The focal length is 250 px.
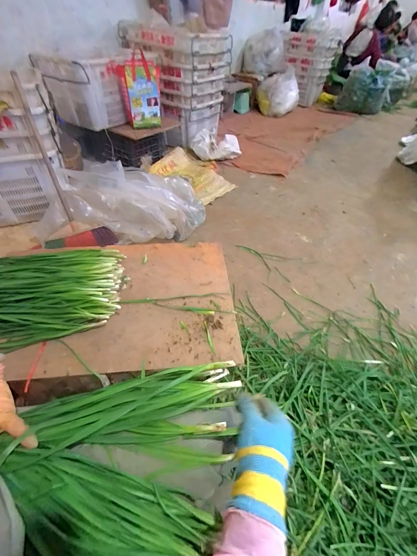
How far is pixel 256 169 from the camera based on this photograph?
192.3 centimetres

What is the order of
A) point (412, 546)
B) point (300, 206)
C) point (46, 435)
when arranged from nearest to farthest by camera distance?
point (46, 435), point (412, 546), point (300, 206)

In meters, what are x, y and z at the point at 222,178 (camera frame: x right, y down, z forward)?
(0.098, -0.707, 1.803)

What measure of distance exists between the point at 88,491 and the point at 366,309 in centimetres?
111.1

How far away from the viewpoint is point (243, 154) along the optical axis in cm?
206.0

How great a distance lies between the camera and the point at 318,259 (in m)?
1.285

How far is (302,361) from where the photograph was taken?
0.855 meters

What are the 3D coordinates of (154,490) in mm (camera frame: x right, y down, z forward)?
(-62, 240, 285)

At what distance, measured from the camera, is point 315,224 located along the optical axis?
4.829ft

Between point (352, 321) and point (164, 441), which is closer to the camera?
point (164, 441)

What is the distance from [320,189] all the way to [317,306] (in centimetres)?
107.5

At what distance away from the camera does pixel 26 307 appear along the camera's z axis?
0.544 metres

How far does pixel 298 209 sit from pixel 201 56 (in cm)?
119.7

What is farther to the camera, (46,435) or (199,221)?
(199,221)

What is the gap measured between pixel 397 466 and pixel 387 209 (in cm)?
153.4

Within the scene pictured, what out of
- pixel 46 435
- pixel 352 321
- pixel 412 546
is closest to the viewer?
pixel 46 435

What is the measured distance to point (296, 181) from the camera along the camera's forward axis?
1.836 metres

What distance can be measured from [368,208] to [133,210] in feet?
4.726

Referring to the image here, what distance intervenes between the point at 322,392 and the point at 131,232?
1021 millimetres

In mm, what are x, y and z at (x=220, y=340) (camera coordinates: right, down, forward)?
(27, 137, 553)

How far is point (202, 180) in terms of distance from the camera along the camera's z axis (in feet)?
5.675

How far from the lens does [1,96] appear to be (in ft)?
3.025
